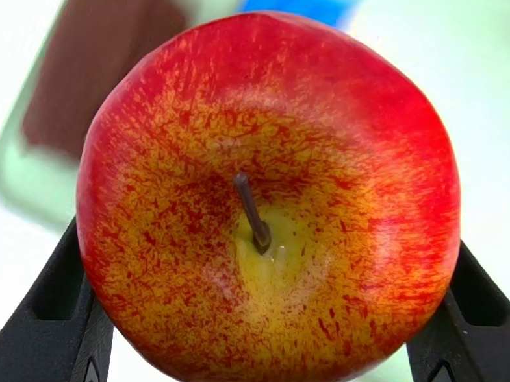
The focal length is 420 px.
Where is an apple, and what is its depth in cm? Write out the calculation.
Pixel: (267, 146)
Opposite edges: (76, 204), (459, 204)
Apparent size = 459 - 76 = 383 px
Physical size: about 6.8 cm
Depth = focal length * physical size / apparent size = 420 * 6.8 / 383 = 7.5 cm
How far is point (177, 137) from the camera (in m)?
0.070
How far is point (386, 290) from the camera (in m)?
0.070
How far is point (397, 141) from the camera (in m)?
0.068
